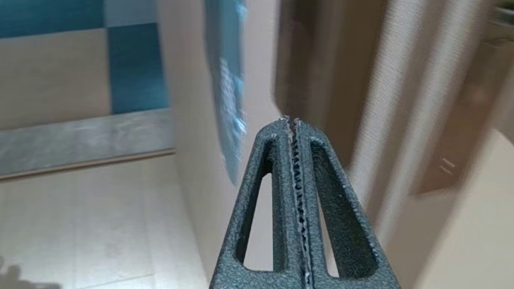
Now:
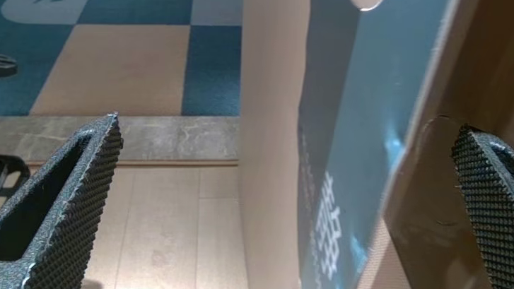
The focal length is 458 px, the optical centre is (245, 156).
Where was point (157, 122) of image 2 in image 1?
[88, 124]
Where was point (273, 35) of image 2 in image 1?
[187, 16]
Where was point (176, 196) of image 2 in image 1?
[119, 191]
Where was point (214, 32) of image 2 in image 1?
[131, 32]
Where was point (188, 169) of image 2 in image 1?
[127, 164]
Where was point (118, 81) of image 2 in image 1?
[41, 91]
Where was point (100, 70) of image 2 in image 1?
[20, 82]
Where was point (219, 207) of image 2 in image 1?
[163, 194]
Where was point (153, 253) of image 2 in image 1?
[106, 246]
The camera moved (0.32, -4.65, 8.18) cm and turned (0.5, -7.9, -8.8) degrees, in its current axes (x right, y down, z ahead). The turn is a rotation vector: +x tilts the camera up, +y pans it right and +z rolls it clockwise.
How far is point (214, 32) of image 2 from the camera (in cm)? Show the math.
Match in image 1: (131, 32)
Lens distortion: small
Without the rotation = (131, 32) rotated by (-0.5, 7.9, 8.8) degrees = (216, 28)
Parallax in y = 28 − 32 = -4 px, too small to triangulate
Depth by eye ≈ 203.5 cm
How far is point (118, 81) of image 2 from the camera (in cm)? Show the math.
Match in image 1: (41, 91)
Lens distortion: small
Without the rotation = (41, 91) rotated by (-0.5, 7.9, 8.8) degrees = (124, 74)
Parallax in y = 74 − 81 = -7 px, too small to triangulate
Depth by eye ≈ 174.0 cm
